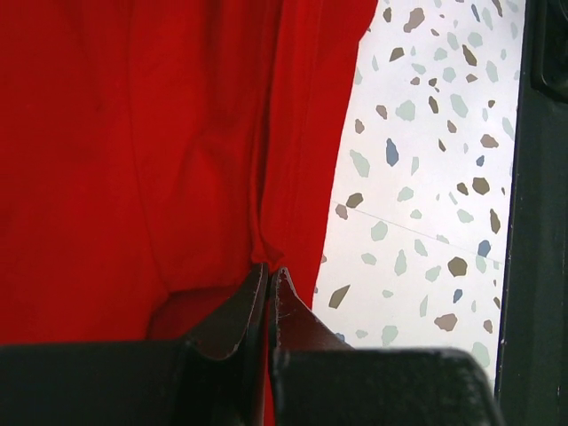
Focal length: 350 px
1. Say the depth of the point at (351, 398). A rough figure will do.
Relative to the camera, the point at (351, 398) sits at a depth of 30 mm.
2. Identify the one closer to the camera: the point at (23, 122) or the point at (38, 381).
Looking at the point at (23, 122) and the point at (38, 381), the camera sits closer to the point at (38, 381).
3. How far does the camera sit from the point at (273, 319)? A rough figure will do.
The point at (273, 319) appears at a camera distance of 89 mm.
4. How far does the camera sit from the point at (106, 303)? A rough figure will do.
The distance from the camera to the point at (106, 303) is 161 mm.
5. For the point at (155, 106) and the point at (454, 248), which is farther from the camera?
Of the point at (155, 106) and the point at (454, 248), the camera is farther from the point at (454, 248).
